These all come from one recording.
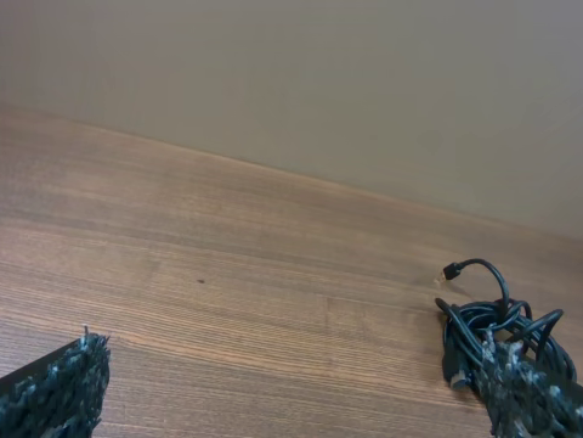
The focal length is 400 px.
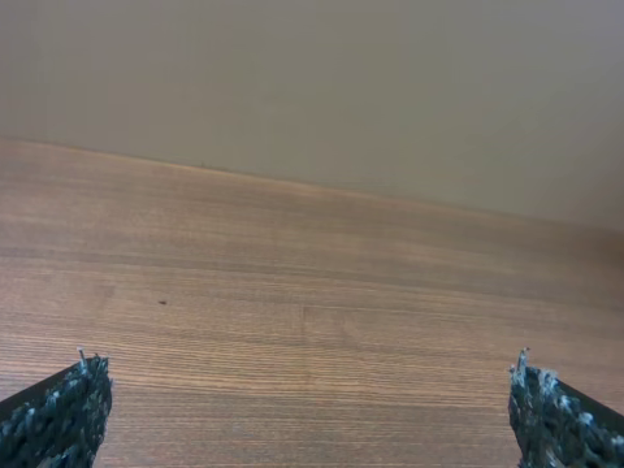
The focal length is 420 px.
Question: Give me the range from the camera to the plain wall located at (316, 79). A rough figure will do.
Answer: I'd say 22 inches.

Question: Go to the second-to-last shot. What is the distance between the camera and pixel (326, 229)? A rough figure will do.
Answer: 20 inches from the camera.

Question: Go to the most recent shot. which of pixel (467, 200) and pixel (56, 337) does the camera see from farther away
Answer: Pixel (467, 200) is further away.

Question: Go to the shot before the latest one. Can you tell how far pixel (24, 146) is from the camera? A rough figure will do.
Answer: Approximately 19 inches.

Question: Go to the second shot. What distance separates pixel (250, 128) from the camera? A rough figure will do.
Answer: About 23 inches.

